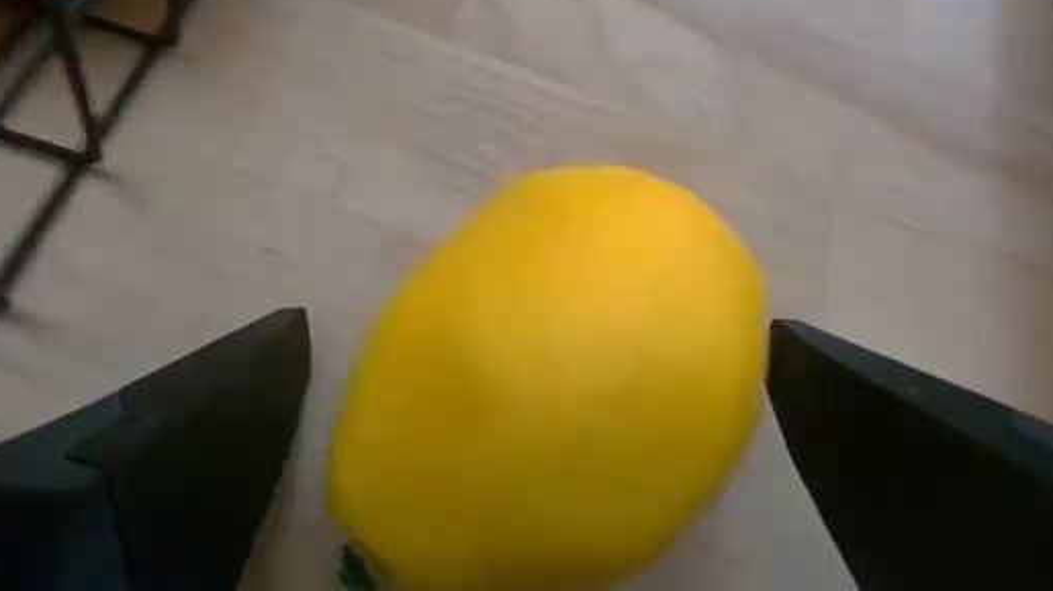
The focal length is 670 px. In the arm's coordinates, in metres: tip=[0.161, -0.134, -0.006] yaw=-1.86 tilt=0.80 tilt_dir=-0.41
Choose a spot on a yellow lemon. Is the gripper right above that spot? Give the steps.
Yellow lemon: at (551, 369)
Where the gripper would land: (547, 341)
Offset right in the image ~ -0.008 m
Offset up in the image ~ -0.013 m
Image right, in the arm's axes = (cos(yaw), sin(yaw)) = (cos(-1.86), sin(-1.86)) = (-0.285, -0.958)
Image up, in the arm's axes = (-sin(yaw), cos(yaw)) = (0.958, -0.285)
Move = offset right * image right + offset up * image up = -0.008 * (-0.285, -0.958) + (-0.013) * (0.958, -0.285) = (-0.010, 0.011) m
Target = tip + move = (0.161, -0.134) + (-0.010, 0.011) = (0.151, -0.123) m
Distance to move = sqrt((-0.010)**2 + 0.011**2) = 0.015 m
Lined up (within 0.02 m)? 0.015 < 0.02, so yes
